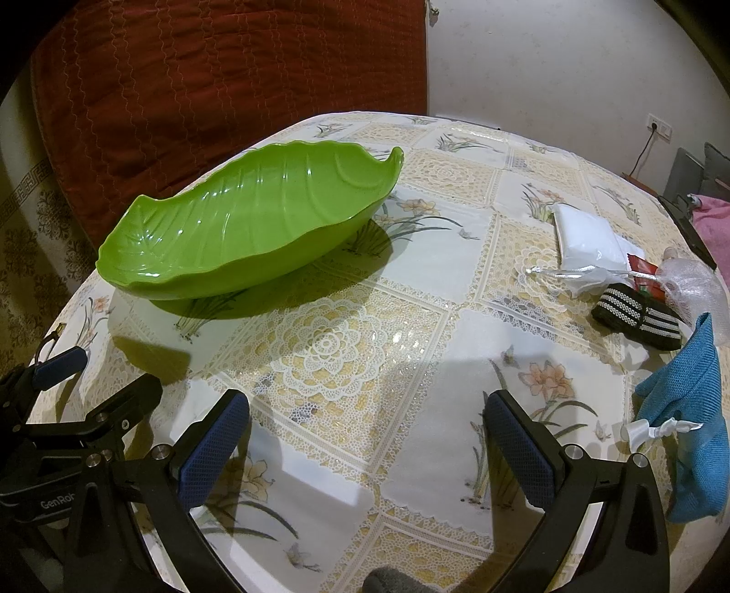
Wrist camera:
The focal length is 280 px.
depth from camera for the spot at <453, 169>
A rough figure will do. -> Maybe 244 mm.
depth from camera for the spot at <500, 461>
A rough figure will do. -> Maybe 93 mm.
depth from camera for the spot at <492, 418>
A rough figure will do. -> Maybe 98 mm.
